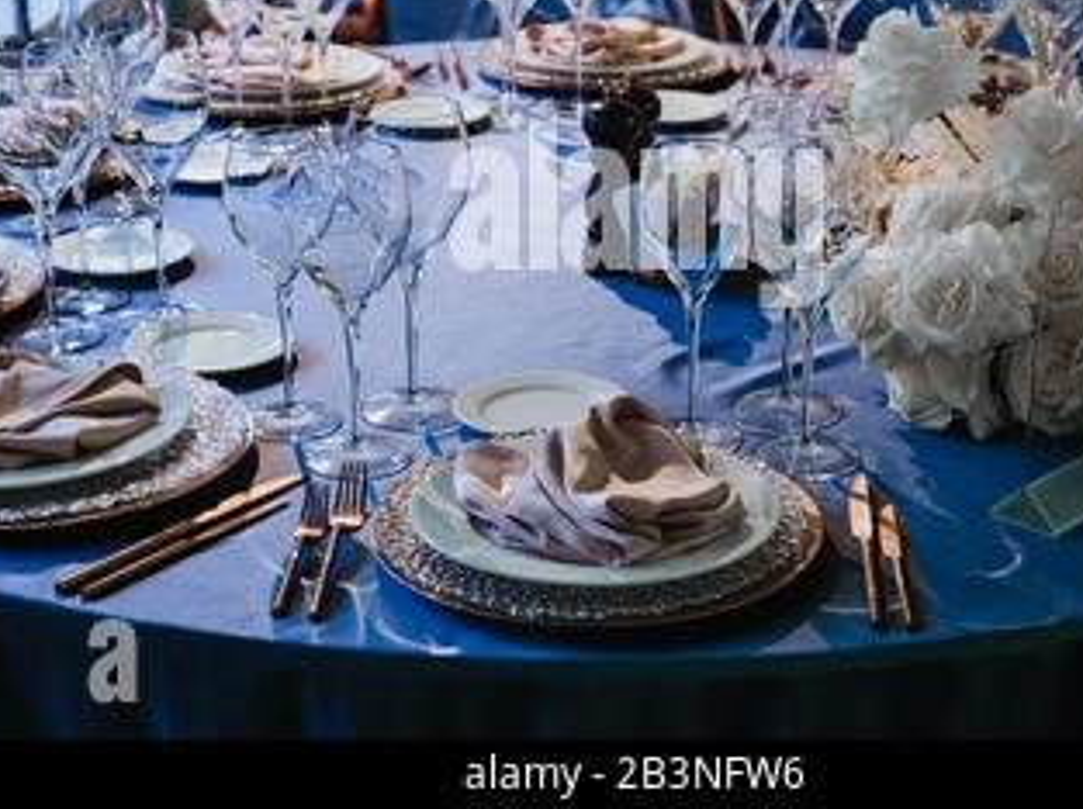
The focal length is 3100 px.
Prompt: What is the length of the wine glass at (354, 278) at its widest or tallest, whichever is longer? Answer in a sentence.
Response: Measured along its longest side, the wine glass at (354, 278) is about 0.9 ft.

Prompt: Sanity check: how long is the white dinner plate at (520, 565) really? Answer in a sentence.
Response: The longest visible dimension of the white dinner plate at (520, 565) is 0.9 ft.

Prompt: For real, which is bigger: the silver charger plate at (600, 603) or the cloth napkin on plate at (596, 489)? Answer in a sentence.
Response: When sizing up the silver charger plate at (600, 603) and the cloth napkin on plate at (596, 489), the larger one is the silver charger plate.

